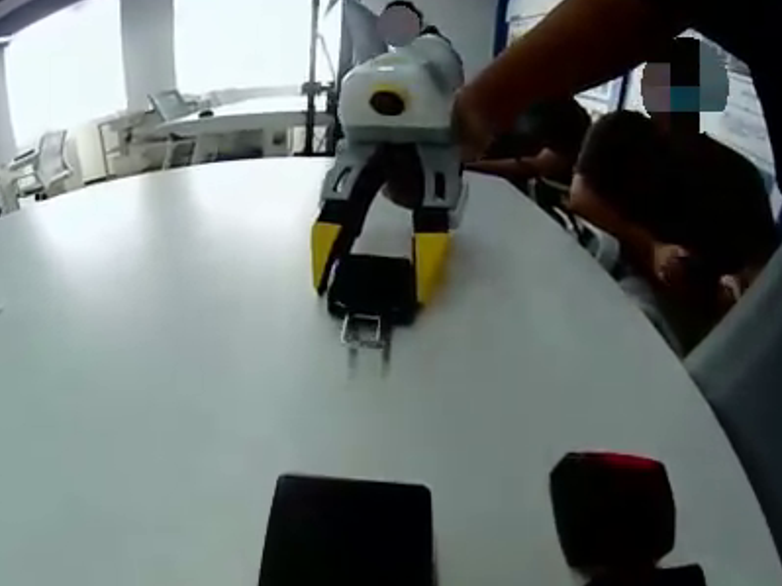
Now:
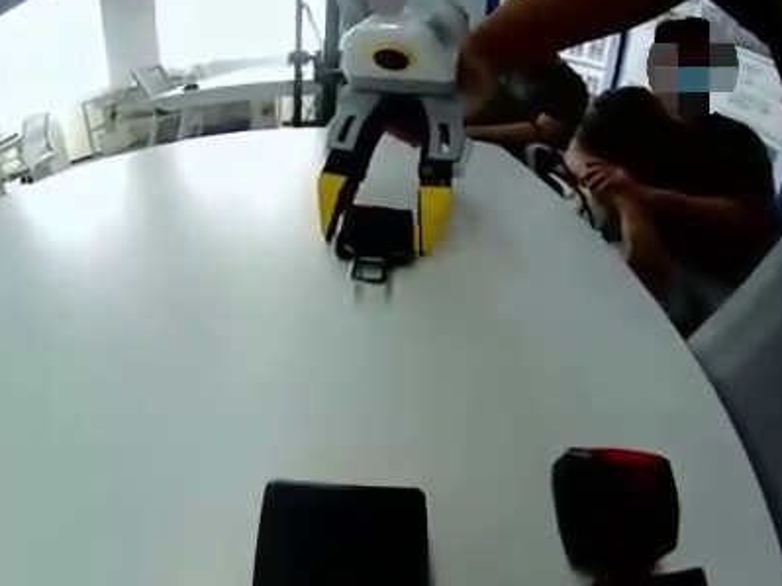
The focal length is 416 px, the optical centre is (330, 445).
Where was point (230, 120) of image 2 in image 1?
[243, 147]
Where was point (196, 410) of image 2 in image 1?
[204, 417]
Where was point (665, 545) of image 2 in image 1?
[662, 548]
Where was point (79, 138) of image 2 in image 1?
[94, 159]
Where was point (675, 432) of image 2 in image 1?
[670, 443]
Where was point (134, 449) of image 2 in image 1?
[141, 452]
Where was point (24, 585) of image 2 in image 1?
[24, 578]
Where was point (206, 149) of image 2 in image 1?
[217, 177]
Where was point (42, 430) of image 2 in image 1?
[51, 432]
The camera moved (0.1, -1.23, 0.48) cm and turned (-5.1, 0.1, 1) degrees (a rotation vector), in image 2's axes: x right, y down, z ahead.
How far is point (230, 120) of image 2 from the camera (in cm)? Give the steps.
Match in image 1: (243, 147)
Lens distortion: too large to triangulate
Depth by eye: about 178.9 cm
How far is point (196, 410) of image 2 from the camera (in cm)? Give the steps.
Match in image 1: (204, 417)
Lens distortion: small
Corrected for the turn = (204, 417) rotated by (5.1, -0.1, -1) degrees = (201, 382)
Parallax in y = 382 - 410 = -28 px
Pixels from centre = 382 - 445 = -63 px
Depth = (focal length * move down - pixels from centre * move ahead) / parallax = (416 * (-1.23) - (-63) * 0.48) / (-28) = (-511.68 - (-30.24)) / (-28) = -481.44 / (-28) = 17.2 cm
